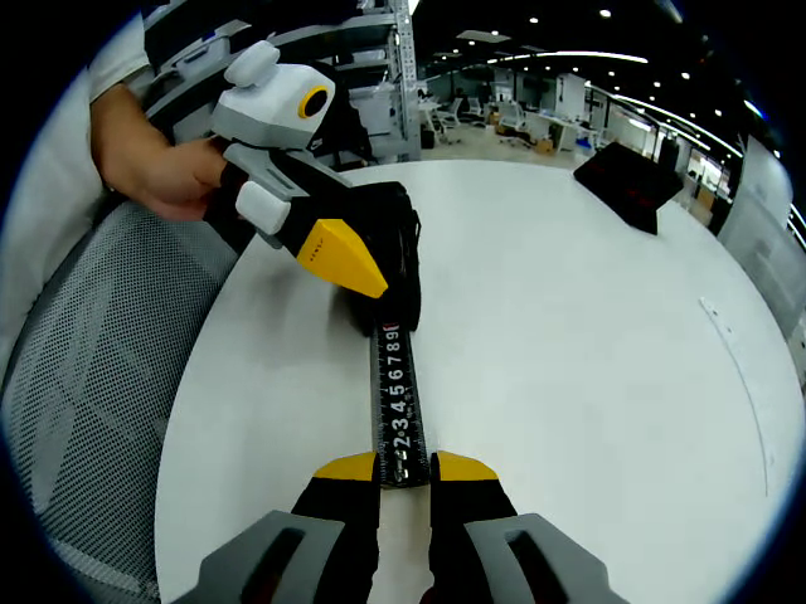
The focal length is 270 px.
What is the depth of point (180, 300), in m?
0.206
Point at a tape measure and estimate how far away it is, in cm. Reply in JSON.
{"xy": [398, 434], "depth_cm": 11.7}
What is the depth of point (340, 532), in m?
0.047
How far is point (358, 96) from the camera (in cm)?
80.1
